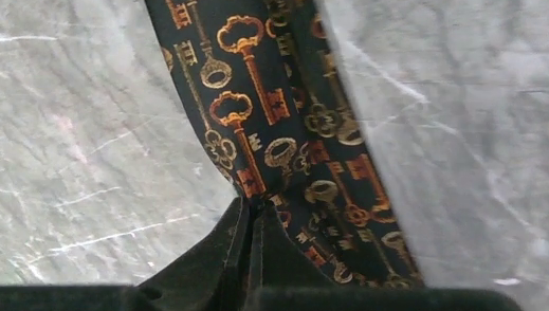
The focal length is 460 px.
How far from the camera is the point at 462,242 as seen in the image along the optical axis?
171 mm

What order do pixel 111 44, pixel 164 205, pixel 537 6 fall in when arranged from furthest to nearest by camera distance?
pixel 164 205, pixel 111 44, pixel 537 6

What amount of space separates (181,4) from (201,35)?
10 mm

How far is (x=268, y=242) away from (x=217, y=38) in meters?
0.06

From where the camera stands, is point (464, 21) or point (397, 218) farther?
point (397, 218)

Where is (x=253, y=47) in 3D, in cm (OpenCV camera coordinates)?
(-0.6, -3.1, 13.2)

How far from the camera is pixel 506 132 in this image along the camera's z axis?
146 millimetres

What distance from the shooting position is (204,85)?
0.14 metres

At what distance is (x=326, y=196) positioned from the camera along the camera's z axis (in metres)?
0.17

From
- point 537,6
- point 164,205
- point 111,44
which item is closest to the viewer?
point 537,6

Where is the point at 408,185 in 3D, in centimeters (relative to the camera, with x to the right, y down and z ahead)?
(4.8, 1.1, 16.3)

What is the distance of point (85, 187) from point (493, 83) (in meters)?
0.16

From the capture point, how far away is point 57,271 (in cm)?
23.4

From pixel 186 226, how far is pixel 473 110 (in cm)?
12.2

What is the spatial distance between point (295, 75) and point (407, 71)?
3.5 centimetres

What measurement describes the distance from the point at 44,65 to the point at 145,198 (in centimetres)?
6.5

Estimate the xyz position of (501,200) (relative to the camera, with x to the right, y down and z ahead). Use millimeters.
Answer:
(79, 15, 159)

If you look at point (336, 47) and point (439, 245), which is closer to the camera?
point (336, 47)

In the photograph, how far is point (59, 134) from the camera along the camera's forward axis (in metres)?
0.19

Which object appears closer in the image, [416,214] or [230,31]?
[230,31]

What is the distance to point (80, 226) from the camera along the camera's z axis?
21.2cm

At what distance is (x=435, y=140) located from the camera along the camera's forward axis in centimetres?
15.2

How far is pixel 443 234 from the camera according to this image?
17.1 cm
